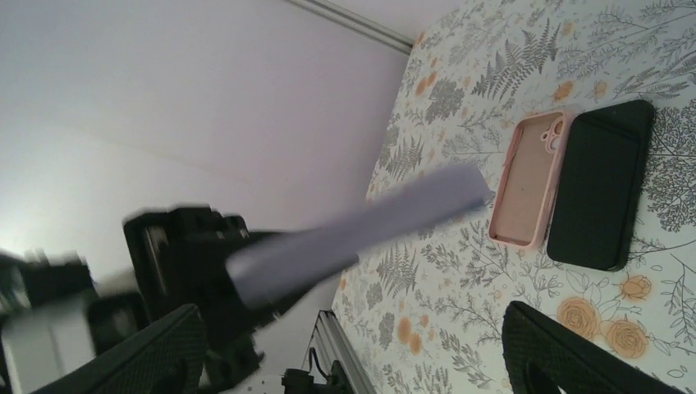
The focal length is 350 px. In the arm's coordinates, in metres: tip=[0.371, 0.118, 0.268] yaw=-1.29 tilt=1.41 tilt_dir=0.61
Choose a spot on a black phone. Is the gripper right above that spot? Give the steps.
Black phone: at (602, 168)
Going straight down, the gripper lands: right of the image
Gap right in the image ≈ -0.008 m
Gap up in the image ≈ 0.196 m
Image right, in the arm's axes = (cos(yaw), sin(yaw)) = (cos(-1.29), sin(-1.29)) = (0.277, -0.961)
Image up, in the arm's axes = (-sin(yaw), cos(yaw)) = (0.961, 0.277)
Move = gap right × image right + gap up × image up = -0.008 × (0.277, -0.961) + 0.196 × (0.961, 0.277) = (0.186, 0.062) m
Target = tip + move = (0.371, 0.118) + (0.186, 0.062) = (0.557, 0.180) m
Length of the move = √(0.186² + 0.062²) = 0.196 m
Lined up (within 0.02 m)? 0.196 ≥ 0.02, so no
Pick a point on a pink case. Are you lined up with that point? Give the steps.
Pink case: at (525, 194)
Going straight down, the gripper lands: right of the image
Gap right in the image ≈ -0.087 m
Gap up in the image ≈ 0.235 m
Image right, in the arm's axes = (cos(yaw), sin(yaw)) = (cos(-1.29), sin(-1.29)) = (0.277, -0.961)
Image up, in the arm's axes = (-sin(yaw), cos(yaw)) = (0.961, 0.277)
Move = gap right × image right + gap up × image up = -0.087 × (0.277, -0.961) + 0.235 × (0.961, 0.277) = (0.202, 0.149) m
Target = tip + move = (0.371, 0.118) + (0.202, 0.149) = (0.573, 0.267) m
Length of the move = √(0.202² + 0.149²) = 0.251 m
Lined up (within 0.02 m)? 0.251 ≥ 0.02, so no
